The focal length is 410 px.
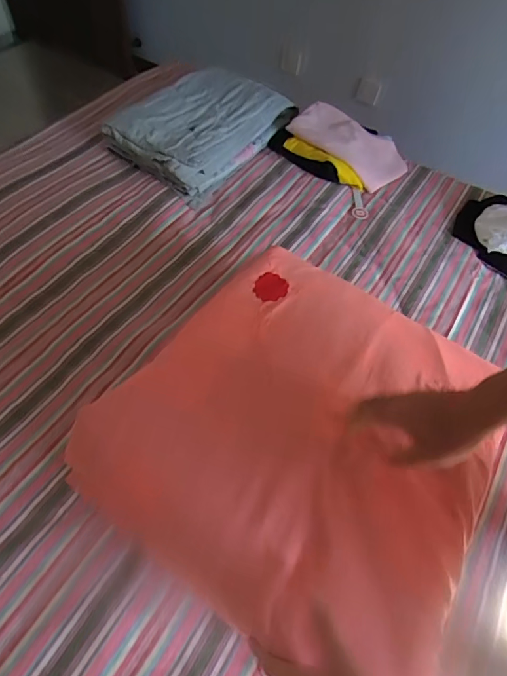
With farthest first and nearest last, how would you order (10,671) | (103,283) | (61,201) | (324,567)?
1. (61,201)
2. (103,283)
3. (10,671)
4. (324,567)

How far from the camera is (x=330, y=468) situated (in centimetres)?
48.9

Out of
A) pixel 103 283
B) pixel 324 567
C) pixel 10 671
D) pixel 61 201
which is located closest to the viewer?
pixel 324 567

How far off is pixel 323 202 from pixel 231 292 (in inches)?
20.32

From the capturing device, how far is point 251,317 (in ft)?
2.113

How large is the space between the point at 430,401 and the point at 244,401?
0.223 meters

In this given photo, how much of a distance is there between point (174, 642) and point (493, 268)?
95.8 cm

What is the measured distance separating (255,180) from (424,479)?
0.870m

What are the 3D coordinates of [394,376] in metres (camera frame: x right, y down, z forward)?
(0.207, 0.056, 0.604)

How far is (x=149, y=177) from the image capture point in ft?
3.466

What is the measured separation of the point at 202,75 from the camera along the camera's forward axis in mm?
1103

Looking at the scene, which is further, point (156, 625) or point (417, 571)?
point (156, 625)

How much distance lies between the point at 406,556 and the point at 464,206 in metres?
0.925

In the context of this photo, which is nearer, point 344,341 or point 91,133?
point 344,341

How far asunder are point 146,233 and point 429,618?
0.890m

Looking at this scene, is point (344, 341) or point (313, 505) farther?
point (344, 341)

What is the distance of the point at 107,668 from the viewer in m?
0.531

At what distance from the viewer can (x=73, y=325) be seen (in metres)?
0.833

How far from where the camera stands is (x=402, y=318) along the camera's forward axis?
714 millimetres

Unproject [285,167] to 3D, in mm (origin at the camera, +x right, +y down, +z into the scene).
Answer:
(89, -468, 1127)

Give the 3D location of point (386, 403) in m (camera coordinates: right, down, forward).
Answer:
(0.154, 0.076, 0.474)

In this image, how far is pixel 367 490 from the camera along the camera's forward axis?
480 mm

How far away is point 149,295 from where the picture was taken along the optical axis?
884 millimetres
